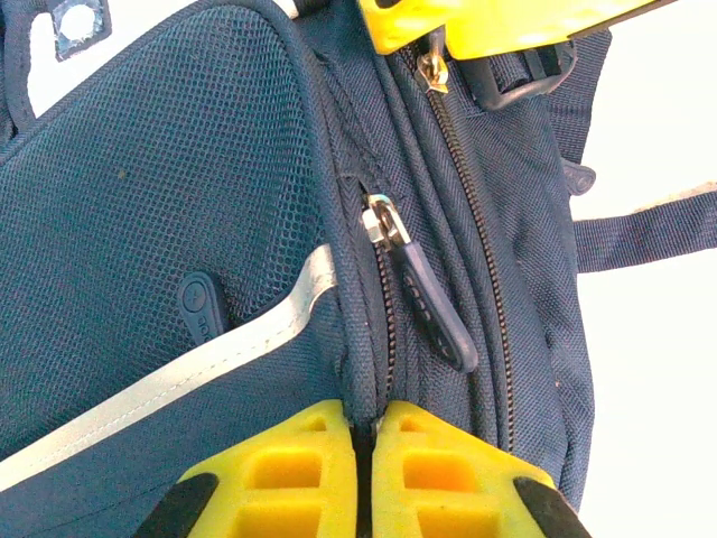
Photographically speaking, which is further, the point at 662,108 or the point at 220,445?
the point at 662,108

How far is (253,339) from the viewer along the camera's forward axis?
0.112m

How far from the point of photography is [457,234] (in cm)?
12.1

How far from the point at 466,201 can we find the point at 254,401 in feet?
0.263

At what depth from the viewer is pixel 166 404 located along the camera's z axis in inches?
4.81

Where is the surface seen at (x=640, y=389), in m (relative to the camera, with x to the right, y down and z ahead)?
(0.123, 0.053, 0.188)

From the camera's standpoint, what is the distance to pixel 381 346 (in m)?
0.093

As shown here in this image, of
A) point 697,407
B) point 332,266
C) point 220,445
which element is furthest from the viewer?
point 697,407

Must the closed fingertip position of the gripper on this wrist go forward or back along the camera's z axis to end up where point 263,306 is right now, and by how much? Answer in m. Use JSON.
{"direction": "forward", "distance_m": 0.022}

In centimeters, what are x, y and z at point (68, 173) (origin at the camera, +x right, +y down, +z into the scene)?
(-9.4, -3.1, 14.0)

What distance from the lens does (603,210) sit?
0.199 metres

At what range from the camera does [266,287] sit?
4.58 inches

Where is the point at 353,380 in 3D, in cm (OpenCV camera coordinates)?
(-0.1, 2.2, 8.7)

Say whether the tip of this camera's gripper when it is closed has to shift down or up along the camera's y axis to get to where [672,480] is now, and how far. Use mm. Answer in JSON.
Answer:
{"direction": "down", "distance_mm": 55}

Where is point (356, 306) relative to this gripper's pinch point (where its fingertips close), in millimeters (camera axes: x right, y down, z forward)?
(-2, -26, -2)

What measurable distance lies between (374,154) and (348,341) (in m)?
0.057

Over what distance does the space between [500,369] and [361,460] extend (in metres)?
0.051

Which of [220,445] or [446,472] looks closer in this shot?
[446,472]

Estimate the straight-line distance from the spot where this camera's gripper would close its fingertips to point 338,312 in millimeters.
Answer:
25

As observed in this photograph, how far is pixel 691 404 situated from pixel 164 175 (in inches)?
8.82

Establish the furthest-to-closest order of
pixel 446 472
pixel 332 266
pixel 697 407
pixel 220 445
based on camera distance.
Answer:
pixel 697 407, pixel 220 445, pixel 332 266, pixel 446 472

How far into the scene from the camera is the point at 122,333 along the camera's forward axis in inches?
5.30

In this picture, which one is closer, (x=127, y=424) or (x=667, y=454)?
(x=127, y=424)

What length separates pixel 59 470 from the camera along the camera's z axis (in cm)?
13.8

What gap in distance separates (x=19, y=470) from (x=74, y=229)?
0.081 m

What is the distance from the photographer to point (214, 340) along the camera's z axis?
0.116 metres
